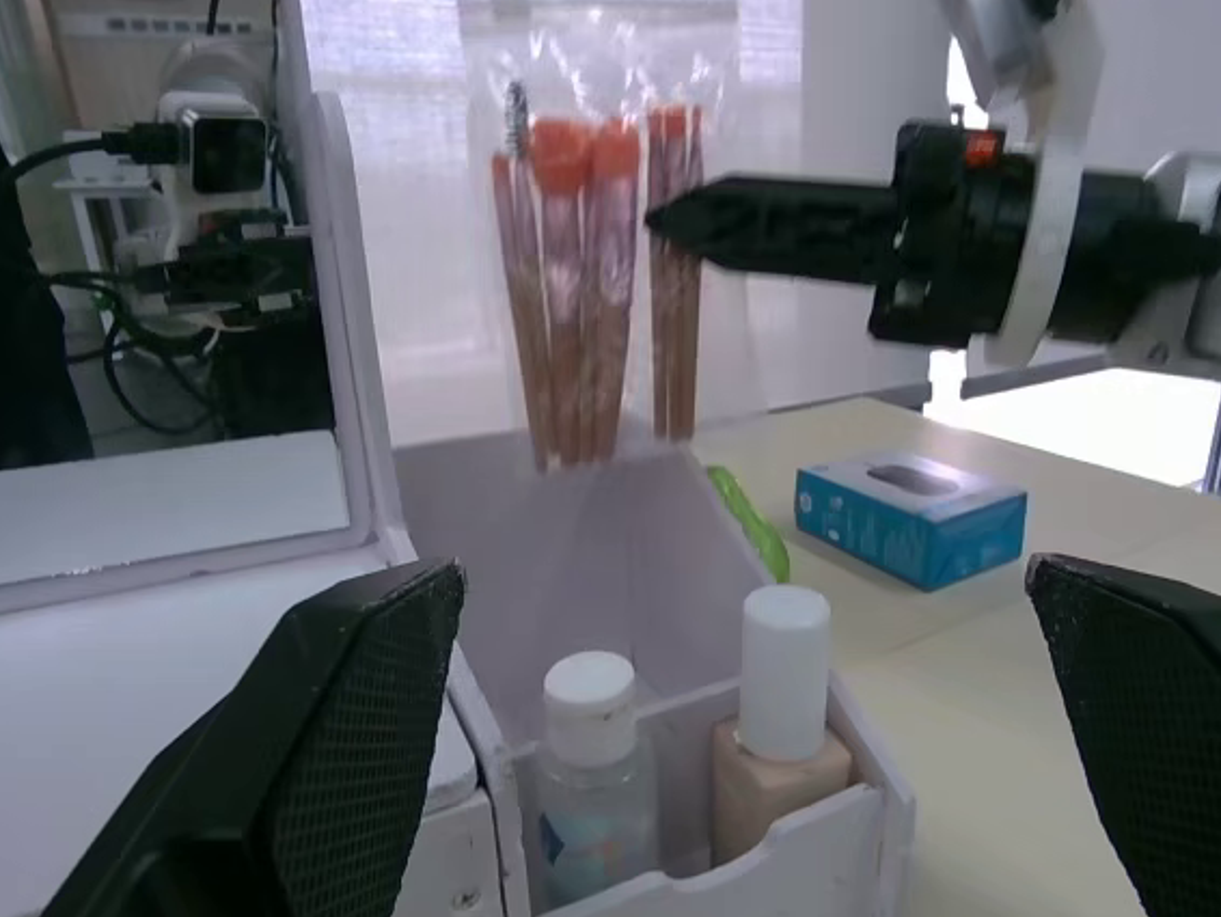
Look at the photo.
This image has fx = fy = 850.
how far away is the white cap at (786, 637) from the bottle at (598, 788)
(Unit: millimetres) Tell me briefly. Just about 64 mm.
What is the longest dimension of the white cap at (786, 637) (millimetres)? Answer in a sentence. I make the white cap at (786, 637) about 53 mm.
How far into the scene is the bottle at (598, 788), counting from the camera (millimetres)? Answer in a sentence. It's roughly 217 mm from the lens.
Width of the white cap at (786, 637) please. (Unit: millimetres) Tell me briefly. About 25 mm.
